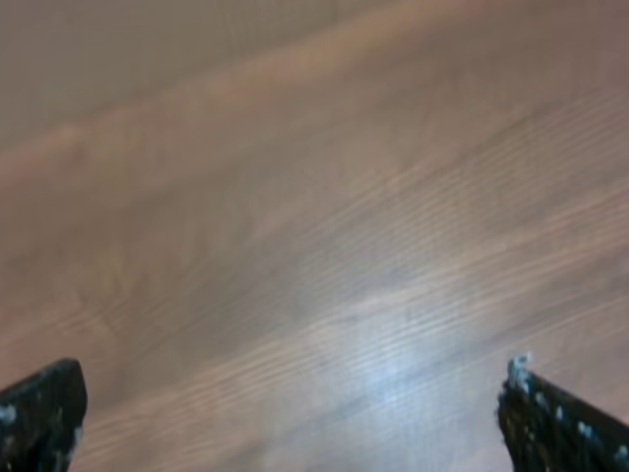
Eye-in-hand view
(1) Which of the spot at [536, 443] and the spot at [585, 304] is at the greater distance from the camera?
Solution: The spot at [585, 304]
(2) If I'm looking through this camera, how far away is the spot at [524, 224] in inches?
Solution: 16.0 in
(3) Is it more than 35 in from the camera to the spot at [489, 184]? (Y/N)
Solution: N
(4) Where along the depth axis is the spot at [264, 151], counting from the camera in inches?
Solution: 19.0 in
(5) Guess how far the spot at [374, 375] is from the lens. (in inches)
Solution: 13.9 in
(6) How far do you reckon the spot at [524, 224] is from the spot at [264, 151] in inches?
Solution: 11.0 in
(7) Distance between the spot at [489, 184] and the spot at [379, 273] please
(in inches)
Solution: 5.8 in
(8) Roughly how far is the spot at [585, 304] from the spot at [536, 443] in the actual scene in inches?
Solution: 13.2 in
